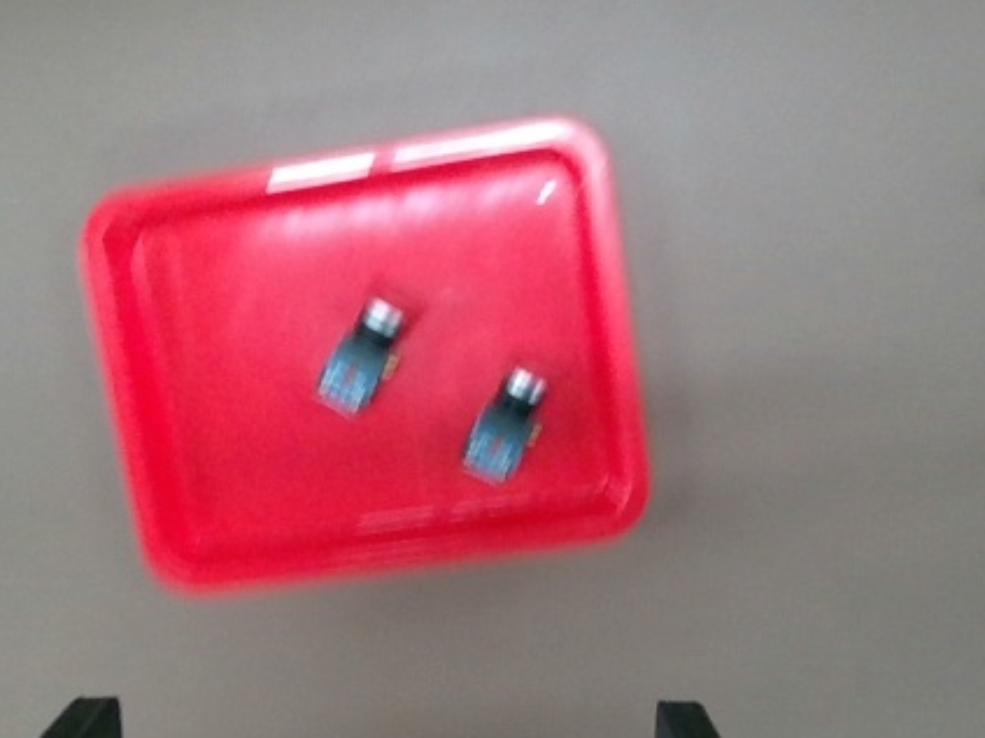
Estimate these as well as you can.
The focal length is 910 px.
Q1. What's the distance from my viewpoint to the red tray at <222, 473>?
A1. About 60.9 cm.

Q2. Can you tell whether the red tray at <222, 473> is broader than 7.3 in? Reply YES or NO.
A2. YES

